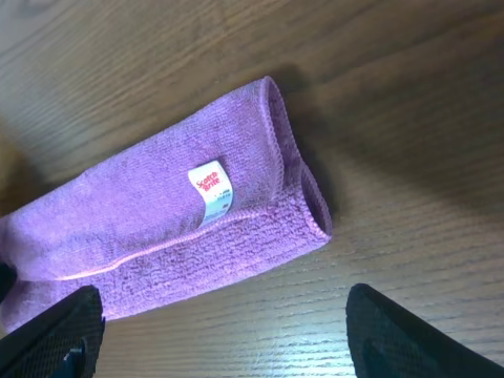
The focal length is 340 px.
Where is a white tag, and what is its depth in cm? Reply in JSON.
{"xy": [209, 179], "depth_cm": 19.2}
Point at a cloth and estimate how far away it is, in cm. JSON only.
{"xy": [109, 234], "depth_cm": 23.5}
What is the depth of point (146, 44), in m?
0.261
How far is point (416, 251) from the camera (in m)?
0.160
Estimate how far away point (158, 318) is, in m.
0.238
